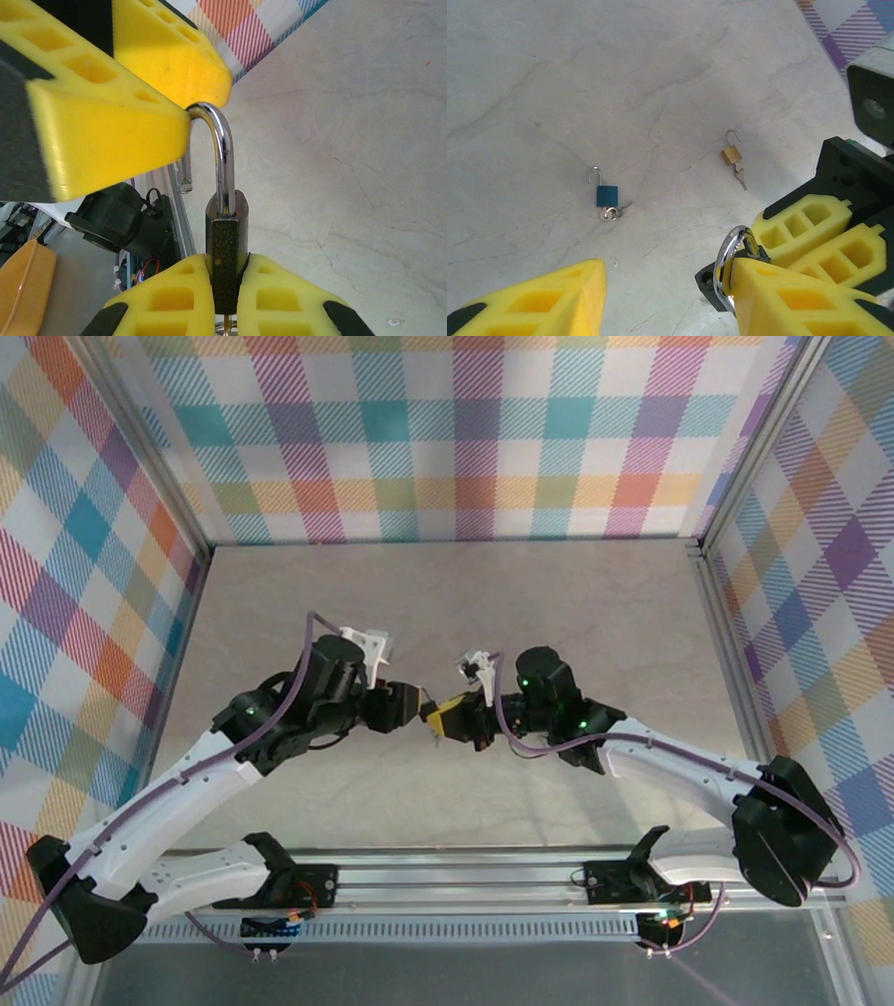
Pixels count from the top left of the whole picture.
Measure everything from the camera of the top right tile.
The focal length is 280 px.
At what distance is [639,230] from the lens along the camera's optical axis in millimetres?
331

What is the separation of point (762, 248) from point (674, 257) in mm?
234

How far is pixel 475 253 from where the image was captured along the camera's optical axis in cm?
26.6

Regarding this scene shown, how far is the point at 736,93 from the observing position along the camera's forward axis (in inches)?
18.23

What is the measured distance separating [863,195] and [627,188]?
257mm

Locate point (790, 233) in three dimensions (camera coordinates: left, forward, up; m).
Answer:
(-0.059, 0.131, -0.031)

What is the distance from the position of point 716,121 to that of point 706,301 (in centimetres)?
25.5

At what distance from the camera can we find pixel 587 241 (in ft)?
1.005

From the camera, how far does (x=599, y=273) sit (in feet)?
0.275

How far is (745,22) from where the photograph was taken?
53.7 cm

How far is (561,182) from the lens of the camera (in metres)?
0.316

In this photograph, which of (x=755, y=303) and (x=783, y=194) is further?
(x=783, y=194)

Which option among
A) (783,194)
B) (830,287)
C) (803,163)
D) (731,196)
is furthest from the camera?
(803,163)

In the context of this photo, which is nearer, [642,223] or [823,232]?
[823,232]

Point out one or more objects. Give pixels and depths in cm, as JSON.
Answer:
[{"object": "pale marbled table", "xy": [552, 84], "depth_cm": 35.2}, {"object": "small blue padlock", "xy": [606, 195], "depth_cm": 32.0}, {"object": "smaller brass padlock", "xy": [731, 154], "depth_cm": 40.5}]

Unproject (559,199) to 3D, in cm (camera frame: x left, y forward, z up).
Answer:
(12.1, 31.0, -3.4)

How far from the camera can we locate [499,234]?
27.8cm

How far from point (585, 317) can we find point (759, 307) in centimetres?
4.5
